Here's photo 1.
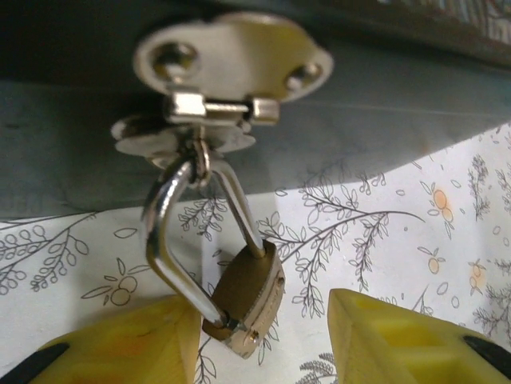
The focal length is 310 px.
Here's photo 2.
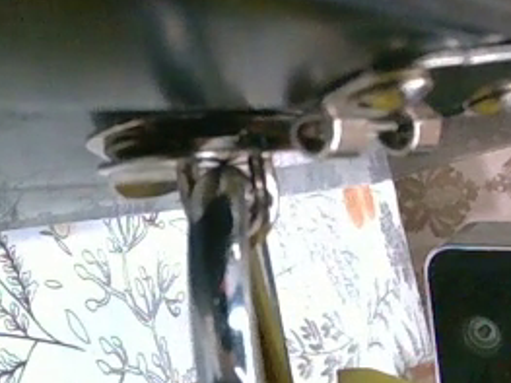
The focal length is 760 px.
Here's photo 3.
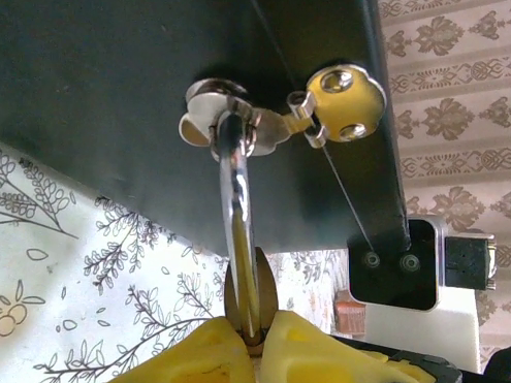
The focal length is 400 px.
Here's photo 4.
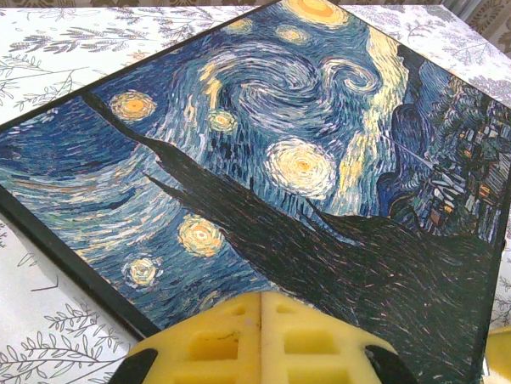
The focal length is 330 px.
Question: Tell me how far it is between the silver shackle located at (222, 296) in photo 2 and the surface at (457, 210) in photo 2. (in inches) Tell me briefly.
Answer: 23.7 in

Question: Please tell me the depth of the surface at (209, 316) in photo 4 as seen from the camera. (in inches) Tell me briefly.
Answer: Around 3.1 in.

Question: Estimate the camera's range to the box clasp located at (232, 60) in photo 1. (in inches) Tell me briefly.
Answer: About 1.3 in.

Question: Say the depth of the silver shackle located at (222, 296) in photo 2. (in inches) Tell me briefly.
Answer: 2.1 in from the camera.

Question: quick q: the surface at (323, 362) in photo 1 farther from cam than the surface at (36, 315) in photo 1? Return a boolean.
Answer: True

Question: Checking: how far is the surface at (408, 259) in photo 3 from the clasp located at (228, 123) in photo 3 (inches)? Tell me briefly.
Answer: Somewhere around 5.4 in.

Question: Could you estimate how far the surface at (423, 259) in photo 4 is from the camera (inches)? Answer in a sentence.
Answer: The depth is 5.1 in.

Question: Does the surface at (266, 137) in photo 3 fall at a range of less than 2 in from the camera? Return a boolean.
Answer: False

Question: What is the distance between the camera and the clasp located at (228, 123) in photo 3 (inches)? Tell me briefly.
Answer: Roughly 2.9 in from the viewpoint.

